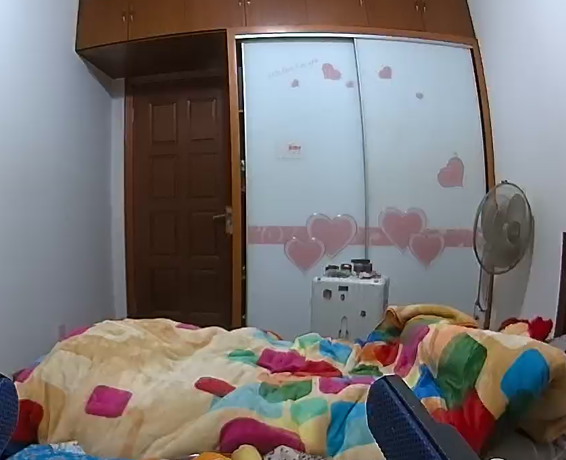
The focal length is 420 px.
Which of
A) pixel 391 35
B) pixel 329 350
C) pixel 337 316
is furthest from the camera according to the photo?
pixel 391 35

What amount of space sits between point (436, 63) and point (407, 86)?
0.874 ft

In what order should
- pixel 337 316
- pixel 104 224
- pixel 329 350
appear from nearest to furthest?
pixel 329 350 < pixel 337 316 < pixel 104 224

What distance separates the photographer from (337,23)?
7.492 ft

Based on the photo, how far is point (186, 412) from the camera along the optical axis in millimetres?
743

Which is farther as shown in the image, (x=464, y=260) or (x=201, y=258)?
(x=201, y=258)

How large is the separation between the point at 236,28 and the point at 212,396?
214.4cm

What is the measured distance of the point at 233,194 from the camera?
91.10 inches

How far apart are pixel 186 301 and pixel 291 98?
1591mm

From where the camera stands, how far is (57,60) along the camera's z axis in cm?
209.1

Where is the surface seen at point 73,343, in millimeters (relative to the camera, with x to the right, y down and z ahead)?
(-519, 284, 927)

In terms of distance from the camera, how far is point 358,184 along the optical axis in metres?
2.322

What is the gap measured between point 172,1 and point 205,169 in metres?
1.206

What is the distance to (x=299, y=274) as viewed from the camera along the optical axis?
233.2 centimetres

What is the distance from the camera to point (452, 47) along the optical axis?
2.284 m

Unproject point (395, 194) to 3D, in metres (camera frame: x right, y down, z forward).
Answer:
(0.639, -0.203, 2.307)

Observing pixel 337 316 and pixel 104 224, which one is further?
pixel 104 224

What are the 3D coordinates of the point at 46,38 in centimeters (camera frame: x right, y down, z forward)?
(-128.5, -115.0, 195.5)

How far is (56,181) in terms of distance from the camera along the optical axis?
84.23 inches

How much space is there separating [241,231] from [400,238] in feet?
2.956

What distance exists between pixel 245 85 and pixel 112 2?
3.564ft

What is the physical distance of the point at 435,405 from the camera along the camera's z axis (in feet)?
2.466

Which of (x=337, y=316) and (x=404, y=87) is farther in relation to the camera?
(x=404, y=87)
